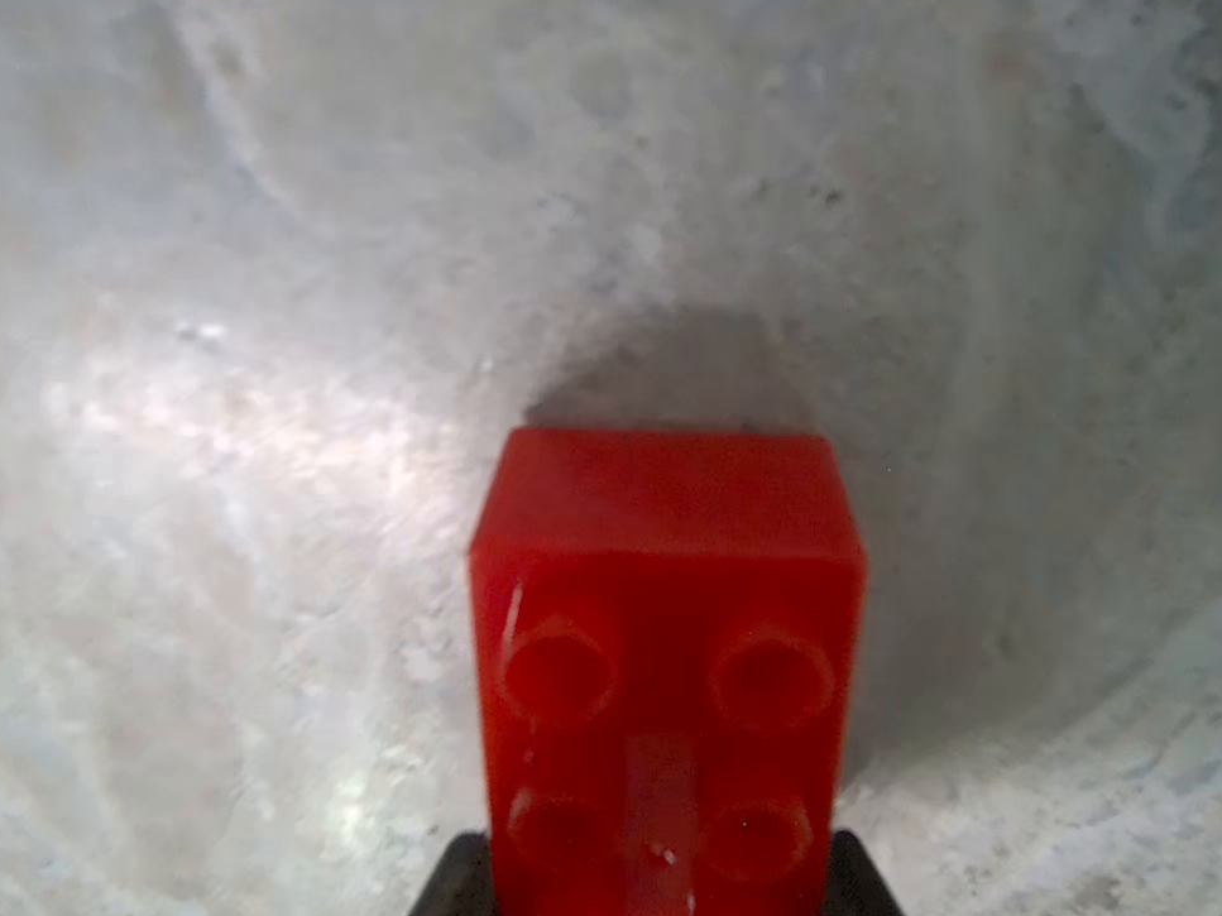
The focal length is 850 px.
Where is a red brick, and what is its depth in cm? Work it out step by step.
Location: (662, 694)
Edges: (485, 764), (837, 776)
Apparent size = √((837 − 485)² + (776 − 764)²) = 352 px
Real size ≈ 3.1 cm
Depth = focal length × real size ÷ apparent size = 850 × 3.1 ÷ 352 = 7.5 cm
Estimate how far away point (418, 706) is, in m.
0.100
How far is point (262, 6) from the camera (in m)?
0.069
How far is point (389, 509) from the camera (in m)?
0.088
